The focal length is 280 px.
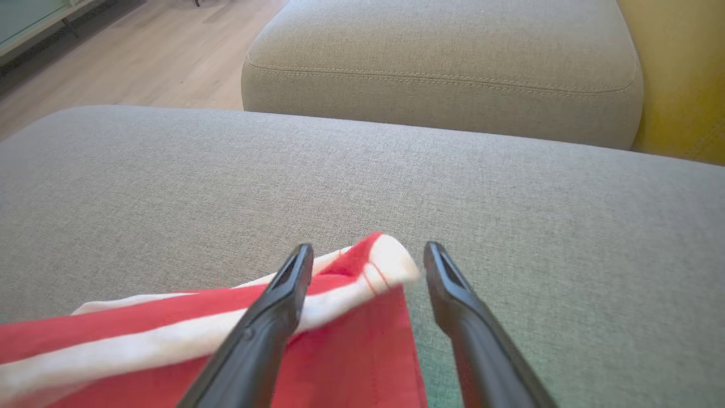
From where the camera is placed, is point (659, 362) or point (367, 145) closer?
point (659, 362)

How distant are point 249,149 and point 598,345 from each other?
0.886 ft

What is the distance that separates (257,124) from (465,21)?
0.295 meters

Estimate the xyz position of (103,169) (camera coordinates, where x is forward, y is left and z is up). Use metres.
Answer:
(0.273, 0.262, 0.057)

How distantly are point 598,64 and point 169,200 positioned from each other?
1.478 ft

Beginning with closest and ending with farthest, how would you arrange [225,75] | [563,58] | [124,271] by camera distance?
[124,271]
[563,58]
[225,75]

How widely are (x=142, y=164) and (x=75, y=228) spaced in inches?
3.09

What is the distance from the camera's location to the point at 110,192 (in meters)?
0.247

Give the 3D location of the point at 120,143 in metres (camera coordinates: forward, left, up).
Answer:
(0.296, 0.263, 0.090)

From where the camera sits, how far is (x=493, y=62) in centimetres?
32.0

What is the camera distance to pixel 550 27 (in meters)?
0.320

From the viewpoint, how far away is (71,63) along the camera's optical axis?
1.690 metres

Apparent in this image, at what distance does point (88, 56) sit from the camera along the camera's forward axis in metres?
1.704

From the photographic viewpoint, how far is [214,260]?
179mm

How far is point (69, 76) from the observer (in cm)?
155.8

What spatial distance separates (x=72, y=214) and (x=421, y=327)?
0.311 m

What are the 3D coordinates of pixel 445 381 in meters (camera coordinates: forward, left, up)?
(0.122, -0.036, -0.068)

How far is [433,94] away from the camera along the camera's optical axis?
347 millimetres

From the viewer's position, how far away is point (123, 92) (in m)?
1.277

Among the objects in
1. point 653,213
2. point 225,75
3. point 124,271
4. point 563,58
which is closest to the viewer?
point 653,213

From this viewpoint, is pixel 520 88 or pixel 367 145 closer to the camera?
pixel 367 145

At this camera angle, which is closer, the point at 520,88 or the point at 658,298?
the point at 658,298

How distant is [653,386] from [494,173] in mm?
134
